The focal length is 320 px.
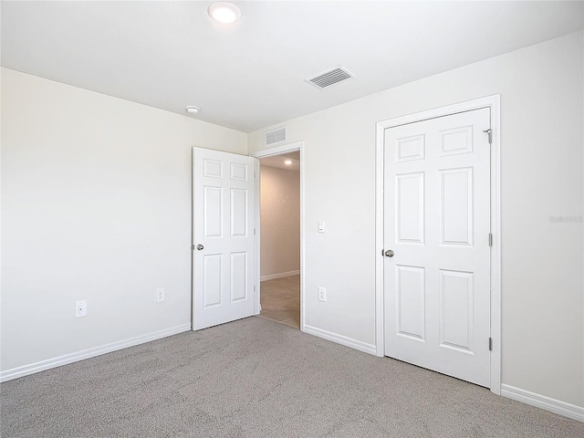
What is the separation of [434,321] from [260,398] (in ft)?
4.80

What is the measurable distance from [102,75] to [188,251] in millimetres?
1861

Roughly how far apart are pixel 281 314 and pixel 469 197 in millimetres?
2713

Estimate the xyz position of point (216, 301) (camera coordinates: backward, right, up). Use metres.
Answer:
(-3.73, -0.88, -0.96)

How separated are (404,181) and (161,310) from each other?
2722 mm

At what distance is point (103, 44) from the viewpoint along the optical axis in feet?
6.92

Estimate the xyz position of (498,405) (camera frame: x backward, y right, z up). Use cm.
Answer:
(-210, 135, -122)

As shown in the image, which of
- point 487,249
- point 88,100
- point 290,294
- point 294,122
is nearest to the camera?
point 487,249

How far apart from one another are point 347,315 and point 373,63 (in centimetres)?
222

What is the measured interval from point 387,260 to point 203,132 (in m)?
2.51

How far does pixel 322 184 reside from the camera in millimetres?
3359

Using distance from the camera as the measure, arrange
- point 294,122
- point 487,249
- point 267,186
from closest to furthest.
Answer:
point 487,249, point 294,122, point 267,186

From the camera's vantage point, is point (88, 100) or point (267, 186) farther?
point (267, 186)

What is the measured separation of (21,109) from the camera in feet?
8.21

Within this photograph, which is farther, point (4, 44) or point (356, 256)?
point (356, 256)

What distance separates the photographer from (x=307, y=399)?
2178mm

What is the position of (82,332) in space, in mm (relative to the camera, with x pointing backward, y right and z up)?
(-2814, -1837, -996)

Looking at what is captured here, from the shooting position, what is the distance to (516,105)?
219 centimetres

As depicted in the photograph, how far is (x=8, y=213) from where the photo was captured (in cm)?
243

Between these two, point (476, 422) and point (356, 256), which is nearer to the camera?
point (476, 422)

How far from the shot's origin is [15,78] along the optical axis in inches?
97.2

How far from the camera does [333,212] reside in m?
3.26

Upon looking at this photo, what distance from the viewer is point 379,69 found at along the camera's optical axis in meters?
2.47
